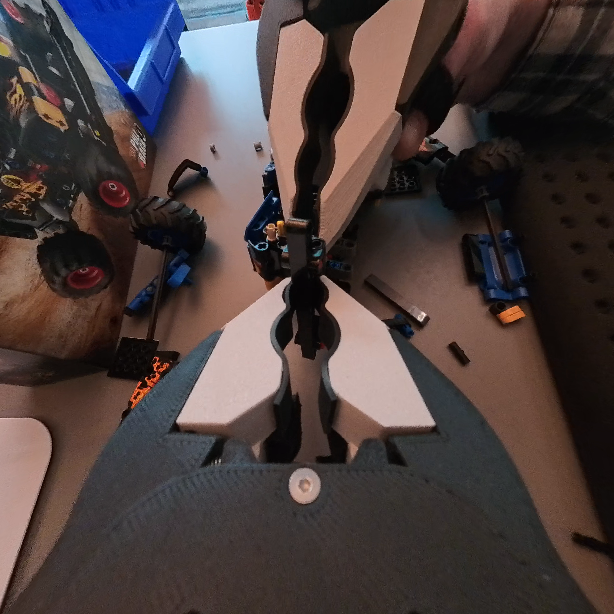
**Tell me if point <502, 422> is farther away than point <281, 563>. (Y/N)**
Y

**Say the depth of point <565, 452>. Answer in a sentence.**
Point <565, 452> lies at roughly 15.0 centimeters from the camera.

**In terms of distance from the camera, does point <283, 124> exceed point <242, 11>? (Y/N)**
N

**How far into the scene is point <459, 322>, counting from the camera? Answer in a sentence.**
In camera coordinates, point <459, 322> has a depth of 18.7 centimeters.

